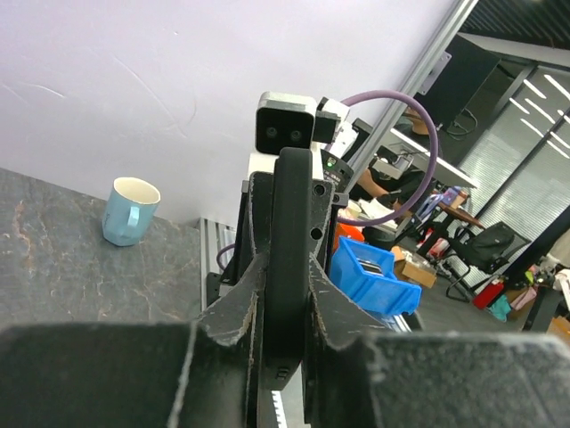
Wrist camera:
Query: camera to point (96, 61) longer than camera to point (256, 324)?
A. Yes
B. No
Result: A
Query: camera to point (506, 110) longer than camera to point (248, 89)?
A. Yes
B. No
Result: A
Query: camera to point (168, 104) longer than camera to point (257, 218)?
A. No
B. Yes
Result: B
